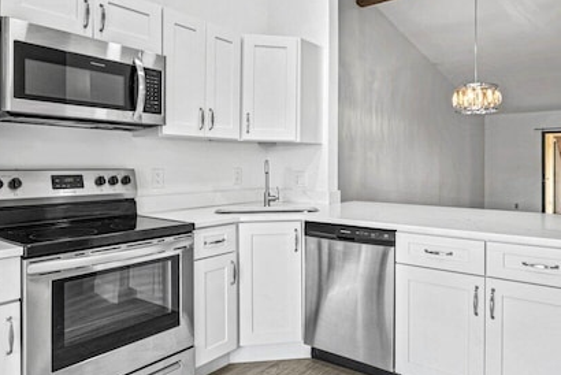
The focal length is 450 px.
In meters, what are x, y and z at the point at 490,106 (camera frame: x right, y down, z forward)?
(2.02, -0.78, 4.10)

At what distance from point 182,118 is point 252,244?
847 mm

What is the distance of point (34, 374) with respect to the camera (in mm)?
1886

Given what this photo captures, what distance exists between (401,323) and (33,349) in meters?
1.66

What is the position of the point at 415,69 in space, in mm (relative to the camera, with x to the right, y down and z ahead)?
(1673, -1466, 5373)

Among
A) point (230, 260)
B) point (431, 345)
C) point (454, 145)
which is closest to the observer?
point (431, 345)

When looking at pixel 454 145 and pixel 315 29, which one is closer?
pixel 315 29

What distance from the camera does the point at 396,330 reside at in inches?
93.9

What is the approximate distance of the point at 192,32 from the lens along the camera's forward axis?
108 inches

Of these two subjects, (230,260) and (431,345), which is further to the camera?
(230,260)

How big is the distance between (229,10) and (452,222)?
225 centimetres

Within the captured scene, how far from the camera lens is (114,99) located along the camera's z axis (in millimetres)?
2368

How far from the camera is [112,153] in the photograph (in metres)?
2.73

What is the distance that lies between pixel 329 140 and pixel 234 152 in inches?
27.6

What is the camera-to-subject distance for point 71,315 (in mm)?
1999

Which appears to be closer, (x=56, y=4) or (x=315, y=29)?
(x=56, y=4)

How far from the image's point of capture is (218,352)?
2.64 metres

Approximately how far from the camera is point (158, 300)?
7.64 ft

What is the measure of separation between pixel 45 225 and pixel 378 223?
5.49 ft

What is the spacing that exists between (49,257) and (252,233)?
1.11 metres

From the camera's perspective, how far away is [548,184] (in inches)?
280

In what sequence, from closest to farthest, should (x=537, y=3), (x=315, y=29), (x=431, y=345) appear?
(x=431, y=345), (x=315, y=29), (x=537, y=3)

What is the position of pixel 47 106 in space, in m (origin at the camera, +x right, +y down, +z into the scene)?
(-1.02, -0.37, 2.12)
